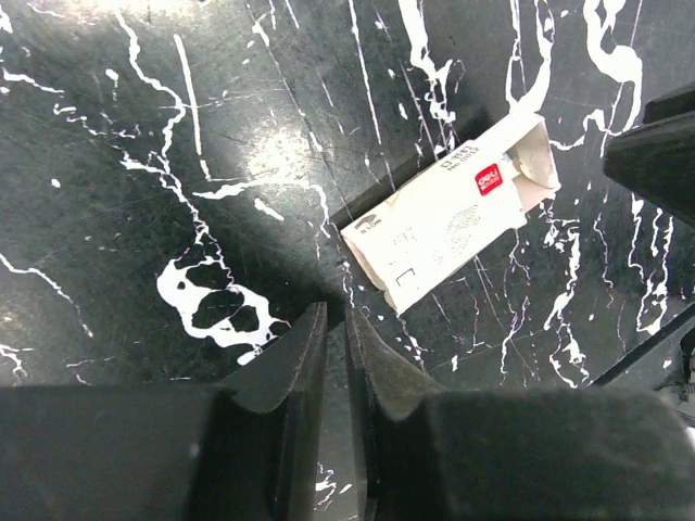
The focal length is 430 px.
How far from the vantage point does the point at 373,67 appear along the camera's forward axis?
0.12 m

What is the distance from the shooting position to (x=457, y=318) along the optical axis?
181 mm

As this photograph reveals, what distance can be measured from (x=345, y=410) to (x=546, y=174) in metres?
0.12

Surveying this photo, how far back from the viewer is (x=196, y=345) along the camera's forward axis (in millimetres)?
137

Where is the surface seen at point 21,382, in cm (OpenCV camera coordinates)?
(-9.1, 3.4, 12.0)

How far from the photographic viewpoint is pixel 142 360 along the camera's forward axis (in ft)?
0.43

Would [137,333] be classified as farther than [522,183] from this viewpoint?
No

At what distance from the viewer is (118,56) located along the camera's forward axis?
0.325 ft

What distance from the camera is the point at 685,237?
0.23 m

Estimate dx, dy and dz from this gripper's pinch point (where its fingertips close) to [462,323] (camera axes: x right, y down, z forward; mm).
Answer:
(55, 8, 34)

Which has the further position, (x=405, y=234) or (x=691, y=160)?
(x=405, y=234)

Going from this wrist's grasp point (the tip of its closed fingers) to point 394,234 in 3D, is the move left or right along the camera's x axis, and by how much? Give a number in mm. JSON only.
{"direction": "right", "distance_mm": 18}

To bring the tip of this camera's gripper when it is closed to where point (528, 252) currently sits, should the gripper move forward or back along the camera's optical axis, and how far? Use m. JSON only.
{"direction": "forward", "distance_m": 0.033}

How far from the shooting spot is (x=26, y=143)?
9.9 cm

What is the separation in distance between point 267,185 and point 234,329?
0.161 ft

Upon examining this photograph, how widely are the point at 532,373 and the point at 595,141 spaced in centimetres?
11.9

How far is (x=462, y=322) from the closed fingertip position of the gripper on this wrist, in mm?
65

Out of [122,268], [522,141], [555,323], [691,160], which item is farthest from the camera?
[555,323]

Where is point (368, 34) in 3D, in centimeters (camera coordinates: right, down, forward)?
(0.8, -6.5, 11.9)

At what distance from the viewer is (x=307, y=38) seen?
0.11 meters

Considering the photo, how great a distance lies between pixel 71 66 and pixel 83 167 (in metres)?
0.02

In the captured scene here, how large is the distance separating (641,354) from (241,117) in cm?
27.7

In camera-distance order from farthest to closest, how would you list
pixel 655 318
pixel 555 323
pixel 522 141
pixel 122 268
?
pixel 655 318
pixel 555 323
pixel 522 141
pixel 122 268

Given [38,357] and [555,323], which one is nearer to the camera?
[38,357]

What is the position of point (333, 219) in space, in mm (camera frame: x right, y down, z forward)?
(-2, -14, 139)

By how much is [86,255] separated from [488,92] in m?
0.13

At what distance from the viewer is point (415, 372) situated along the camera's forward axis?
8.9 cm
